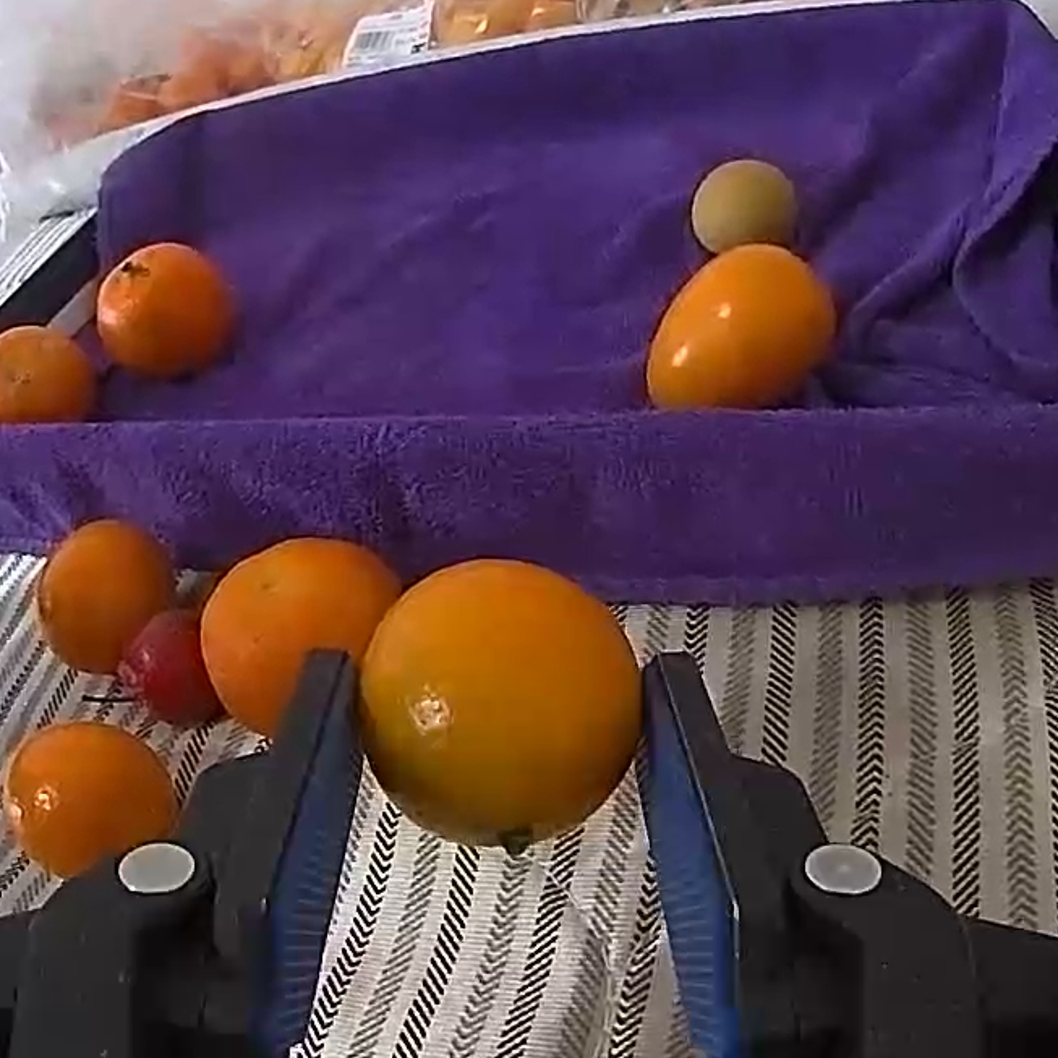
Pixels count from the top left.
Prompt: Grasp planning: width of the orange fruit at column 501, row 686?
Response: approximately 3.0 cm

